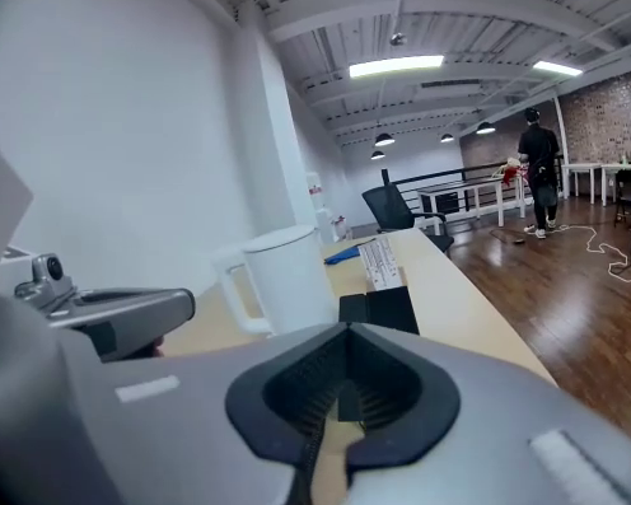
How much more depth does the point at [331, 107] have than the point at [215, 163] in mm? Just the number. 2604
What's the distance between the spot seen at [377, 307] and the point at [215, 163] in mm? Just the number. 1140
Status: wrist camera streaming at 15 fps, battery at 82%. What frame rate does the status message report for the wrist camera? The wrist camera is streaming at 15 fps.
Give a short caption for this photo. Gripper's view of a bright, open workspace
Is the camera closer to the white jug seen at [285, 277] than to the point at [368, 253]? Yep
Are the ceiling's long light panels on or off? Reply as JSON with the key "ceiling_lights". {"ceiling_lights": "on"}
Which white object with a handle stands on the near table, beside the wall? A white lidded jug
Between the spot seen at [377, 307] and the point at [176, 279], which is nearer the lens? spot seen at [377, 307]
